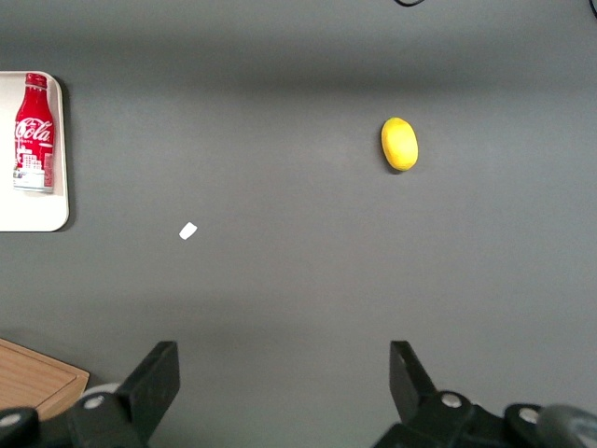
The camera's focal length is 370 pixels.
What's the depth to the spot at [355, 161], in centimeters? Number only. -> 57.1
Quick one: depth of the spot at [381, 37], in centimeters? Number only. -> 55.2
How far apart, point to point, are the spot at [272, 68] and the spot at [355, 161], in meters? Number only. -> 0.187
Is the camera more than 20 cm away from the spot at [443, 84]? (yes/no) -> Yes
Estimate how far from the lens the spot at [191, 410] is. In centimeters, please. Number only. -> 62.3
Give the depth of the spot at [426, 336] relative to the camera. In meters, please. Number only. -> 0.609
